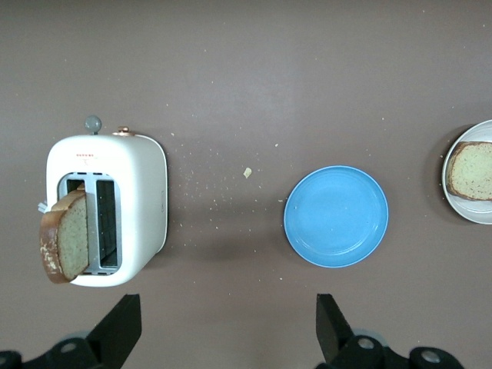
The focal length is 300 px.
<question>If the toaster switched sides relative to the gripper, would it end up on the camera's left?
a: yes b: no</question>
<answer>b</answer>
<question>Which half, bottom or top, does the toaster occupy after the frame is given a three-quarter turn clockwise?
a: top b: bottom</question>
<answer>b</answer>
